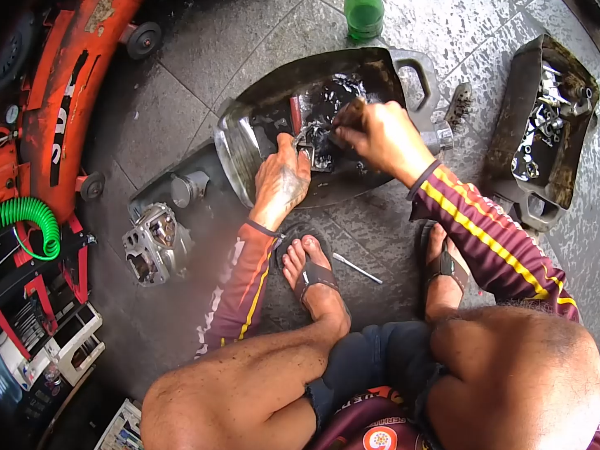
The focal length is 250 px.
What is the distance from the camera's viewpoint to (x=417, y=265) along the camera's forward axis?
0.436 meters

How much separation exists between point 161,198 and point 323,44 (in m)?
0.490

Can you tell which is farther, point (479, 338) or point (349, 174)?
point (349, 174)

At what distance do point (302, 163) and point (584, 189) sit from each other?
60.3 cm

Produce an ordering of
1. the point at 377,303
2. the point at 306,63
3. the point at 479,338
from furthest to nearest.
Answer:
the point at 377,303 → the point at 306,63 → the point at 479,338

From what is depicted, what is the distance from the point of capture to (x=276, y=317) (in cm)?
57.8

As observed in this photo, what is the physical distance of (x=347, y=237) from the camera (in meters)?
0.465

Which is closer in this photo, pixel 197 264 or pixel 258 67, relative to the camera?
pixel 258 67

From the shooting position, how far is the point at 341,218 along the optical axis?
457 millimetres

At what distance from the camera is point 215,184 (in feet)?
1.620

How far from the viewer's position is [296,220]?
480 millimetres

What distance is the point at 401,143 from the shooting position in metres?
0.246

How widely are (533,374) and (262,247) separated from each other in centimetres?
31.1

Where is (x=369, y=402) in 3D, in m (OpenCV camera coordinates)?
(0.059, 0.174, 0.196)

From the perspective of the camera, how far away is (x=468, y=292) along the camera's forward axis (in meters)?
0.438

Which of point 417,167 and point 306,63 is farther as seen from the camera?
point 306,63

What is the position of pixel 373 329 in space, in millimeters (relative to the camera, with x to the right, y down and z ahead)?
(122, 184, 403)

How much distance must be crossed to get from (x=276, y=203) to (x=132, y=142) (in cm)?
48.9

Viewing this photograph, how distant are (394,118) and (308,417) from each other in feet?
1.026

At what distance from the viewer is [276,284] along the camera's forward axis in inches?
21.31

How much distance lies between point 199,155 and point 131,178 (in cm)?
27.1

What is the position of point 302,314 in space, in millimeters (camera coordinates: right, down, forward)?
(0, 203, 554)

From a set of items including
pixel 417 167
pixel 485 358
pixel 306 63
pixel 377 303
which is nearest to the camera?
pixel 485 358
